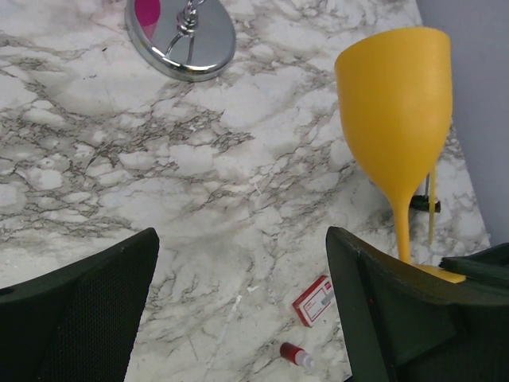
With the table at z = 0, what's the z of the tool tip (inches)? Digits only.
9.4

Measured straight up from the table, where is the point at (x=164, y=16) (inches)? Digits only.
0.8

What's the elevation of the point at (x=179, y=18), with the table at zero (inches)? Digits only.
1.0

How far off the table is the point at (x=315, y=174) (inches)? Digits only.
0.0

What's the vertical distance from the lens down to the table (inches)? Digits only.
14.7

